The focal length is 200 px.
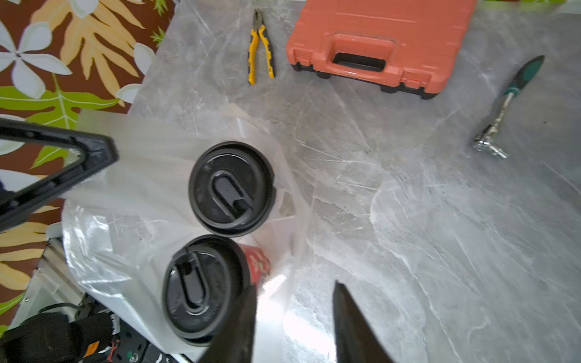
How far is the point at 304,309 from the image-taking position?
1.061 ft

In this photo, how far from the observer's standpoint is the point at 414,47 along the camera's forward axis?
0.300 m

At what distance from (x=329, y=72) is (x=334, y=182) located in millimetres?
181

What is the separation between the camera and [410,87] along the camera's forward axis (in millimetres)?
322

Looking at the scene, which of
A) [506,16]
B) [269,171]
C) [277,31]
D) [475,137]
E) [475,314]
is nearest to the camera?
[269,171]

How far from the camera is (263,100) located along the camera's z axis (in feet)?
1.400

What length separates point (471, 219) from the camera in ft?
0.941

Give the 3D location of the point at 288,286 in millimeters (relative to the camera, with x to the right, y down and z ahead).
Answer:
(-1, 162, 338)

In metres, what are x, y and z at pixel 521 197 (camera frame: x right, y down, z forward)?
(0.316, 0.020, 0.276)

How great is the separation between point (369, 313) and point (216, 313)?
23.1 centimetres

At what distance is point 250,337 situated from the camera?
8.7 centimetres

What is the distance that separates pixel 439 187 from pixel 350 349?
31.6 cm

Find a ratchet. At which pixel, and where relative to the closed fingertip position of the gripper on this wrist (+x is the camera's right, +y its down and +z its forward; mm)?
(515,85), offset (320, -177, 192)

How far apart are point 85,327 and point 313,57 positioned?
0.603 meters

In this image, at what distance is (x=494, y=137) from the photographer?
28.0cm

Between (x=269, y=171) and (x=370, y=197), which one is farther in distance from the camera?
(x=370, y=197)

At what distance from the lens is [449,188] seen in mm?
302

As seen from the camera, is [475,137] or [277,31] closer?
[475,137]
